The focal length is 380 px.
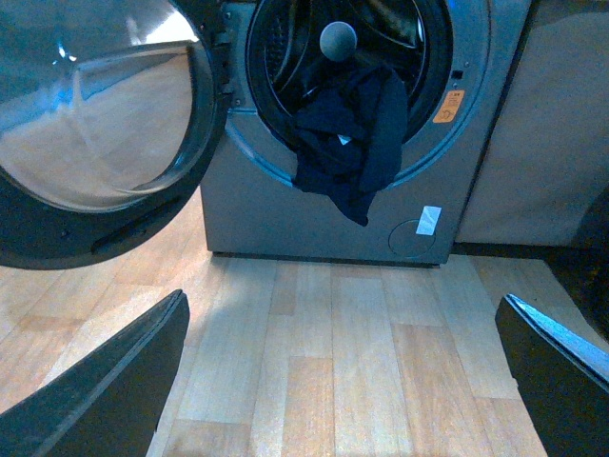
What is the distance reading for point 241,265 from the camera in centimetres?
99.2

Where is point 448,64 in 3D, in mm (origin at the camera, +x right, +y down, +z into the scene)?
(276, -324, 721)

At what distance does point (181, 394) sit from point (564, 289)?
93.3cm

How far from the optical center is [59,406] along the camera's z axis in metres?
0.062

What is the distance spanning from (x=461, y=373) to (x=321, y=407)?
0.295 meters

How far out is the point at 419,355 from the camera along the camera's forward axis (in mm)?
783

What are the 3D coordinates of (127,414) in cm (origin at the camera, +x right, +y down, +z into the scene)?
(-3.5, 3.6, 7.4)

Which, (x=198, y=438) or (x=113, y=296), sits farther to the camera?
(x=113, y=296)

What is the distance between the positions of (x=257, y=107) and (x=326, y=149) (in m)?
0.167

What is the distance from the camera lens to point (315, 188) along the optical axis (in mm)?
839

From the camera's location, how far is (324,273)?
3.240 ft

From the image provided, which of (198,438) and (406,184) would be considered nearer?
(198,438)

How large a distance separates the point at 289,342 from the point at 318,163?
37.9cm

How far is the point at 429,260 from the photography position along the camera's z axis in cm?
100.8

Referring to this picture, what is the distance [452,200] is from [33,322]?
3.181 ft

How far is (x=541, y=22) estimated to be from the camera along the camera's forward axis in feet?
2.217

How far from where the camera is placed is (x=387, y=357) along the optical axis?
30.57 inches

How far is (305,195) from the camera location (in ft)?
2.977

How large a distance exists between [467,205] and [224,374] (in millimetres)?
679

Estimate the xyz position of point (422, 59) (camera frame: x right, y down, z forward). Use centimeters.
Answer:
(22.8, -33.7, 73.0)
